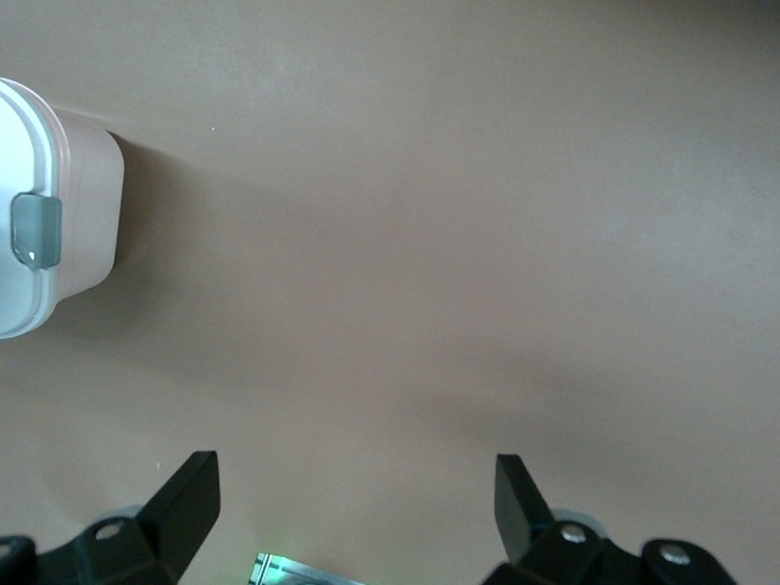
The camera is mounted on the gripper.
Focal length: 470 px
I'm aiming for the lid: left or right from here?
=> left
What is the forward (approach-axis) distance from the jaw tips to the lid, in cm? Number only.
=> 26.2
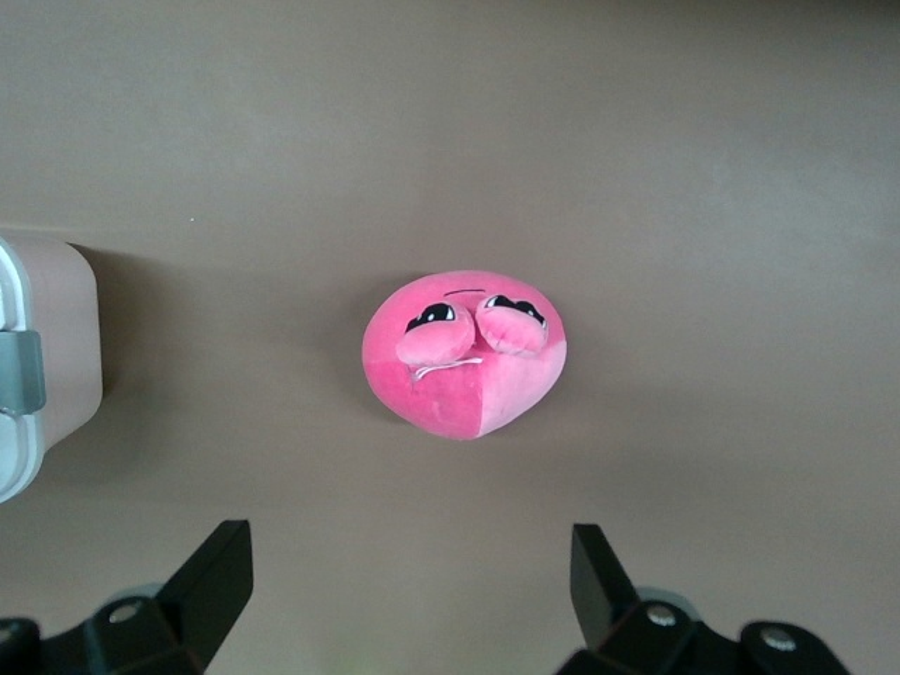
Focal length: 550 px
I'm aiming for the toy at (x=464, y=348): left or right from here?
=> right
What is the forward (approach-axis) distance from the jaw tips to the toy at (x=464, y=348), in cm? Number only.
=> 23.0
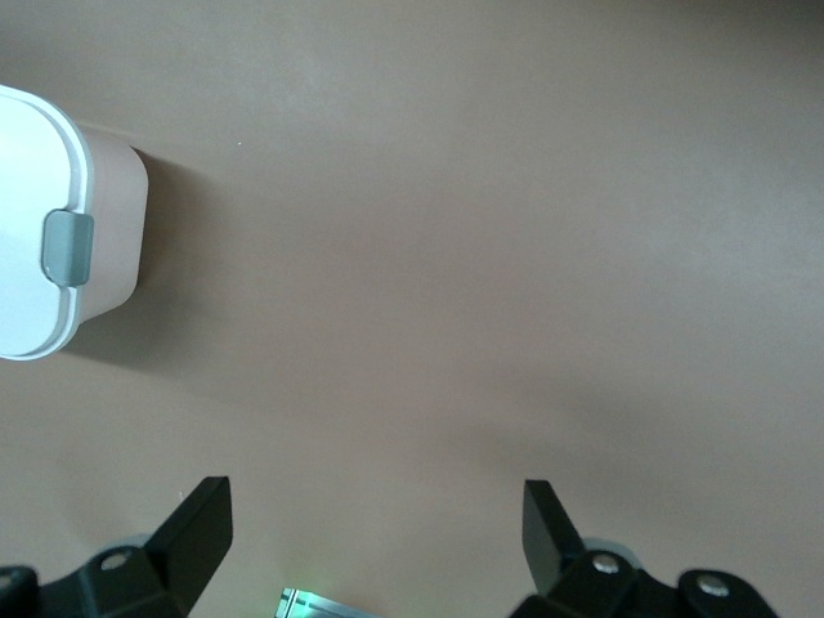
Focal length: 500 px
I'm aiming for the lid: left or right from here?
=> left
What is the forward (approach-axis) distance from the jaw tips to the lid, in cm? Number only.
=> 27.4
